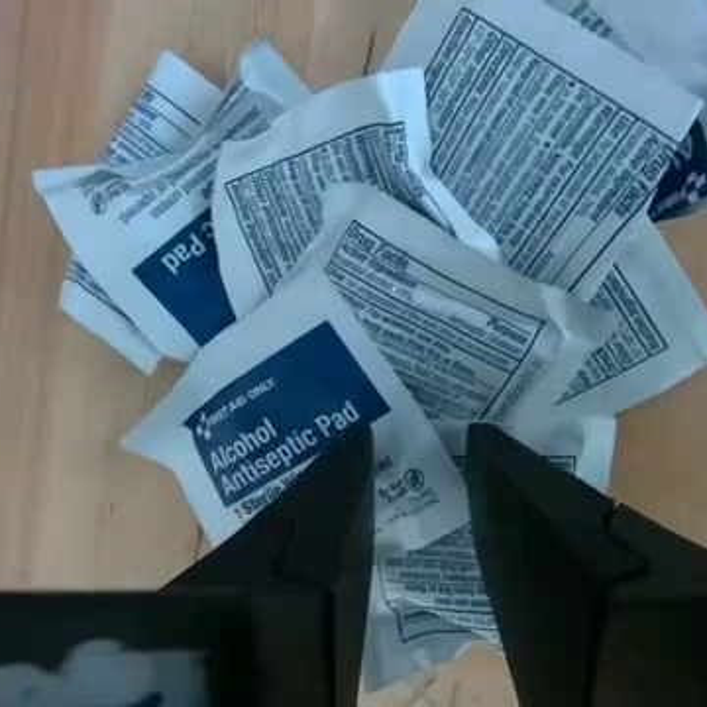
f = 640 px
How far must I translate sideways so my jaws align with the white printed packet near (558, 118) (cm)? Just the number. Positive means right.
1.8
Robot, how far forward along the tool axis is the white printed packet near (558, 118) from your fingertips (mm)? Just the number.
9
